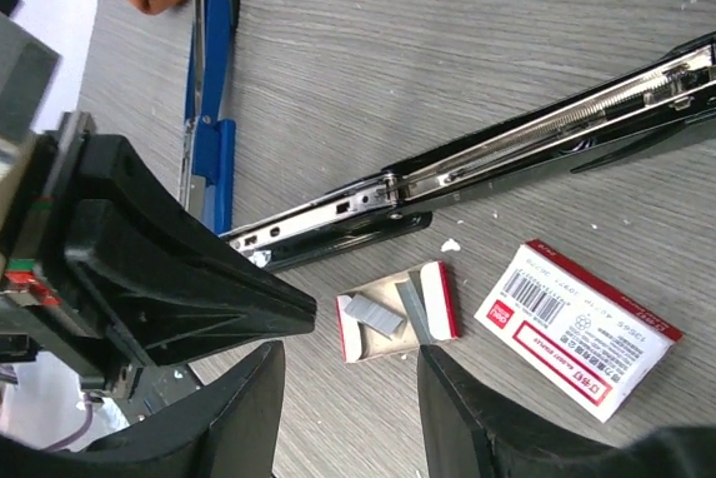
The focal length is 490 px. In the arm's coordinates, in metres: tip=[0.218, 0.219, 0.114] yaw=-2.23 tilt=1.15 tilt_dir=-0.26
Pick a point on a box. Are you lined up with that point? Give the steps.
Box: at (595, 342)
Where the gripper would land if lowered vertically: (500, 353)
Gap right in the picture ≈ 0.045 m
Gap up in the picture ≈ 0.004 m
Picture right, in the arm's axes = (cos(yaw), sin(yaw)) = (cos(-2.23), sin(-2.23)) = (-0.612, -0.790)
Picture up, in the arm's axes = (-sin(yaw), cos(yaw)) = (0.790, -0.612)
Move = gap right * picture right + gap up * picture up = 0.045 * (-0.612, -0.790) + 0.004 * (0.790, -0.612) = (-0.024, -0.038) m
Goal = tip + move = (0.218, 0.219) + (-0.024, -0.038) = (0.194, 0.181) m
Distance to move = sqrt((-0.024)^2 + (-0.038)^2) = 0.045 m
Lined up (within 0.02 m)? 0.045 >= 0.02, so no
